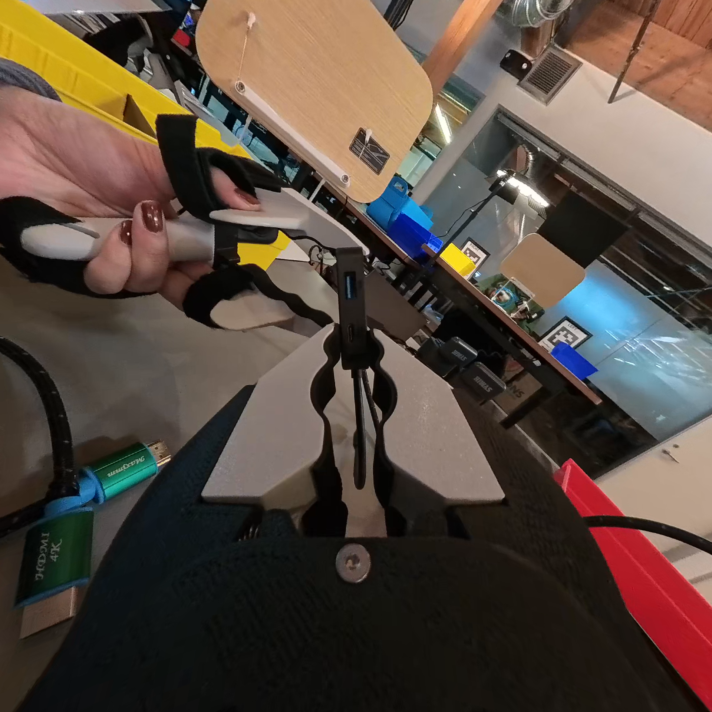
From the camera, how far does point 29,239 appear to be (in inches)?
5.09

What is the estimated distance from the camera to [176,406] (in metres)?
0.201

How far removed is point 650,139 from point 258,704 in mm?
4433

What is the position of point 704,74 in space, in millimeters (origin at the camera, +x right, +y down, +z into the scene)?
(2970, -2401, 2550)

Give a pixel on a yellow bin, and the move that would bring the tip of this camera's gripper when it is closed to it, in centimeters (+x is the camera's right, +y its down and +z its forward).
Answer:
[76,76], offset (-29.8, -28.5, 16.6)

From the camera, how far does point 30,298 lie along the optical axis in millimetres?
192

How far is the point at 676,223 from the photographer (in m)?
2.801

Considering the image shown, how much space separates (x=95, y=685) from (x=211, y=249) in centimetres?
18.7

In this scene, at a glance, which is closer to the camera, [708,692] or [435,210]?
[708,692]

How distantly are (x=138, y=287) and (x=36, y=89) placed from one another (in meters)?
0.102

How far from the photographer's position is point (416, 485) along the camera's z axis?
6.7 cm

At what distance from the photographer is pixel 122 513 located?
145 millimetres

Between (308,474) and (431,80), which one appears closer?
(308,474)

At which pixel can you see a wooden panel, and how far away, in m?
[320,84], 0.471 m

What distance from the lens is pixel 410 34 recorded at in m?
3.562

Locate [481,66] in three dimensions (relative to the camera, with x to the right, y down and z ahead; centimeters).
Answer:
(140.4, -323.8, 334.2)

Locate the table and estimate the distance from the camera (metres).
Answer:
(154, 366), 0.213 metres

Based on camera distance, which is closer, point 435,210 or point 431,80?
point 431,80

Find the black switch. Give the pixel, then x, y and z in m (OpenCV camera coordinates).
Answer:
(348,293), at (-0.003, -0.029, 0.140)

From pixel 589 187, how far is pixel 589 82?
37.62 inches

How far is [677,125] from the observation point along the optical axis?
2706mm
